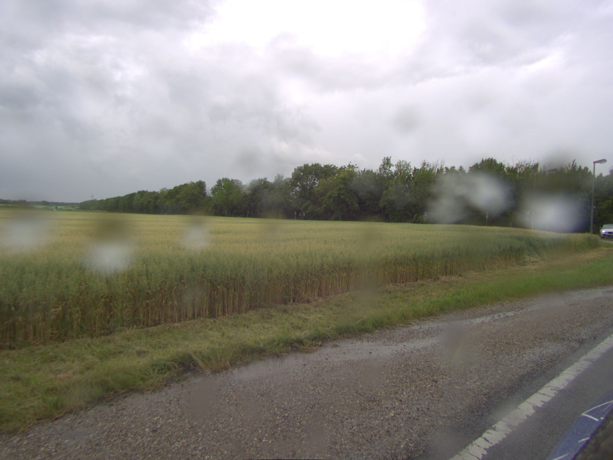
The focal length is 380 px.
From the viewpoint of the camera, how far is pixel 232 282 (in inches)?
285

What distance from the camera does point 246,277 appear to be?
722 cm

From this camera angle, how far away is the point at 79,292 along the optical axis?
5710 millimetres

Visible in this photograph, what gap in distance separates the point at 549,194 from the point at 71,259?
66053 mm

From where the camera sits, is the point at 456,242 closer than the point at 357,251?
No

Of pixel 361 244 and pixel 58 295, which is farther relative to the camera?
pixel 361 244

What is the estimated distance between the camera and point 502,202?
62.5 meters

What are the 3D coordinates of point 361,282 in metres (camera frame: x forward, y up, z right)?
(9.96, -1.32, 1.43)

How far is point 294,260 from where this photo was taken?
27.0 ft

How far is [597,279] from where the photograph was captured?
10655mm

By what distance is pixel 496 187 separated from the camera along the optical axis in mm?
63094

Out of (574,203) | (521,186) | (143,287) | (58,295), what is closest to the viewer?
(58,295)

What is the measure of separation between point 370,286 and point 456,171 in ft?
230

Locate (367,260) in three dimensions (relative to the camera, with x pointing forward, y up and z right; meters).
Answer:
(10.28, -0.77, 1.64)

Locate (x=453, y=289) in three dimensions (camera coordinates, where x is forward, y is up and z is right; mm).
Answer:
(9400, -1387, 3548)

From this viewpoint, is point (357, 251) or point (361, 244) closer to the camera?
point (357, 251)

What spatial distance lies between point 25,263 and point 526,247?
17572mm

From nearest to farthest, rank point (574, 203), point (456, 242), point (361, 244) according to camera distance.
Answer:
point (361, 244) < point (456, 242) < point (574, 203)

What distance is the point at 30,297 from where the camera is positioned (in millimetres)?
4941

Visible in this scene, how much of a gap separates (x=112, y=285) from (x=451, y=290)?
7.41 metres

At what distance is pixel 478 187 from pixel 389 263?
2507 inches

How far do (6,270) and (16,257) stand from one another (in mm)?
789

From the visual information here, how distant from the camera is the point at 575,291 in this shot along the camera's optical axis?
9.15 meters
